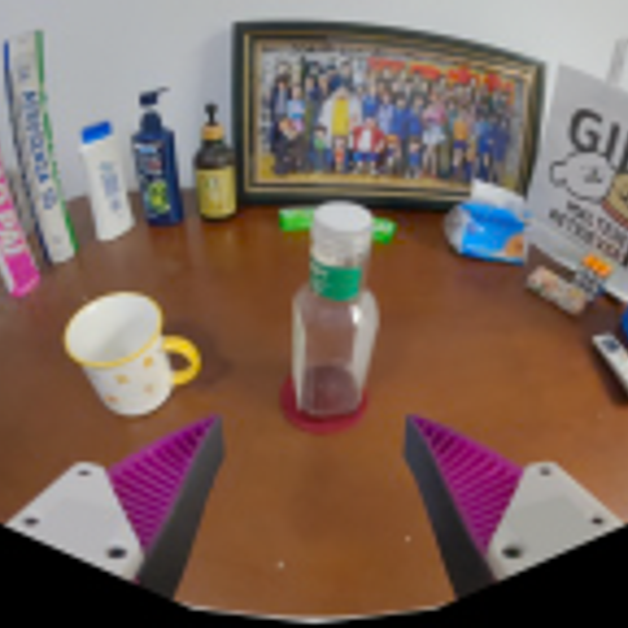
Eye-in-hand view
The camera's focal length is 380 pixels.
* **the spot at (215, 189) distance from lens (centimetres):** 59.1
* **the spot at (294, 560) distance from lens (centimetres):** 25.8
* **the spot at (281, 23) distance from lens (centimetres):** 50.0
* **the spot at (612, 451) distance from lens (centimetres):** 31.2
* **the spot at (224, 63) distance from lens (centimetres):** 59.0
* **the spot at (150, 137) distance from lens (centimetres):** 51.7
